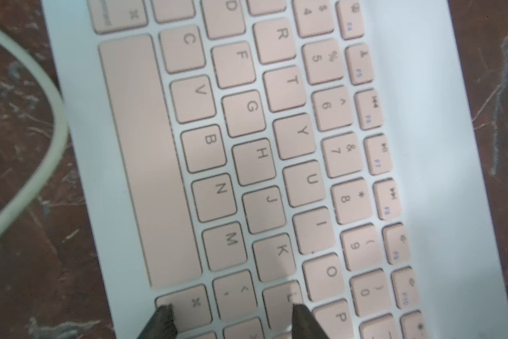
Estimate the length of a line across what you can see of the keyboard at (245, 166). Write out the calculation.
Real size ≈ 15.7 cm
Endpoints: (86, 199), (470, 120)
Size in pixels = √((470 - 86)² + (199 - 120)²) = 392 px
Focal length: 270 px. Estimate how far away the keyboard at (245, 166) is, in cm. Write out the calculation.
Depth = focal length · real size / size in pixels = 270 · 15.7 / 392 = 10.8 cm
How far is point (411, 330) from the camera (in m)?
0.111
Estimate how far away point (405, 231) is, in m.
0.111
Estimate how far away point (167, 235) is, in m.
0.099
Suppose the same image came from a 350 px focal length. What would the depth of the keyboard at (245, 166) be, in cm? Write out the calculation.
Depth = focal length · real size / size in pixels = 350 · 15.7 / 392 = 14.0 cm
